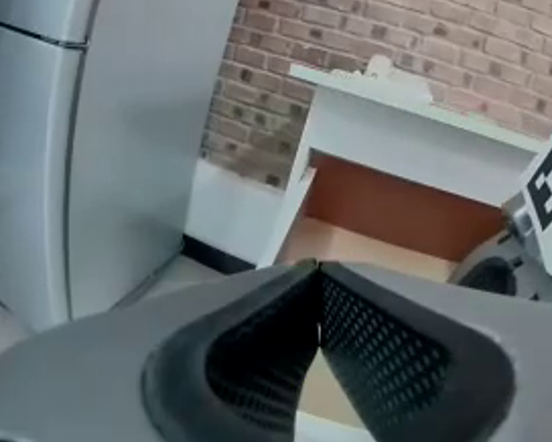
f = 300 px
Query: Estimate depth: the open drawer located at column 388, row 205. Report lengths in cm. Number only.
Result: 40.8
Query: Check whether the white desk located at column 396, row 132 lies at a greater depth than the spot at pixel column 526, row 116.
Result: no
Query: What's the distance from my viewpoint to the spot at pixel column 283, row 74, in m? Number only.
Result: 0.824
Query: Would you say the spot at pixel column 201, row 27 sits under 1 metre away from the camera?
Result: yes
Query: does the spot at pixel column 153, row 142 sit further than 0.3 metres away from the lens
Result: yes
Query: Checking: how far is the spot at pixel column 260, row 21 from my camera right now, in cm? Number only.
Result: 77.5
